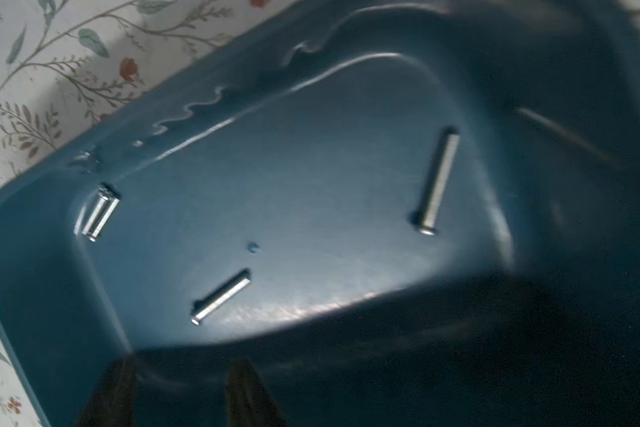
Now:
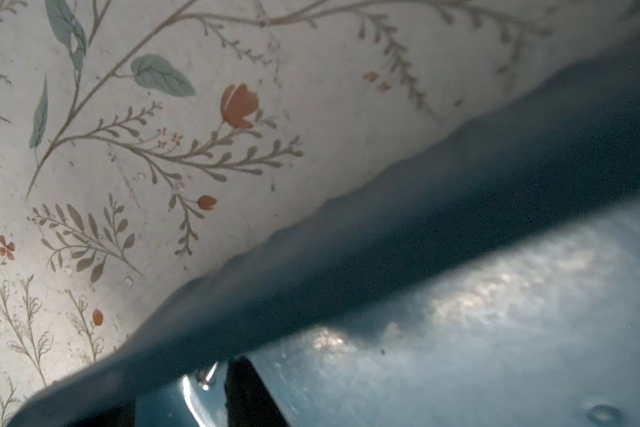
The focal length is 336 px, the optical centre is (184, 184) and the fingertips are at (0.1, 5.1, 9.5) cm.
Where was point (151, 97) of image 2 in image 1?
[86, 52]
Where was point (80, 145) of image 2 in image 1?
[39, 69]
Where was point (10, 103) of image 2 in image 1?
out of view
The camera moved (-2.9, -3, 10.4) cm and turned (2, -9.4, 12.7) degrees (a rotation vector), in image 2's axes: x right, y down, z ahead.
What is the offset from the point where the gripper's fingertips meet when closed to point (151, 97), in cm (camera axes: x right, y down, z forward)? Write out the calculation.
In image 1: (86, 52)
Lens distortion: small, but non-square pixels can throw off triangulation
Depth ≈ 11.6 cm
Right of the camera ≈ -1.1 cm
Down from the camera ≈ -2.8 cm
Offset = (right, down, depth) - fingertips = (-1.1, -2.8, 11.6) - (0.1, 5.1, 9.5) = (-1.2, -7.9, 2.1) cm
Between the fingers? no
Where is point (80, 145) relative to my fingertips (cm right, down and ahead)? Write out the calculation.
In image 1: (39, 69)
Lens distortion: small, but non-square pixels can throw off triangulation
Depth ≈ 13.5 cm
Right of the camera = (x - centre x) × depth / focal length = (80 - 184) × 13.5 / 336 = -4.2 cm
Down from the camera = (y - centre y) × depth / focal length = (145 - 184) × 13.5 / 336 = -1.6 cm
Offset = (right, down, depth) - fingertips = (-4.2, -1.6, 13.5) - (0.1, 5.1, 9.5) = (-4.3, -6.7, 4.0) cm
Between the fingers? no
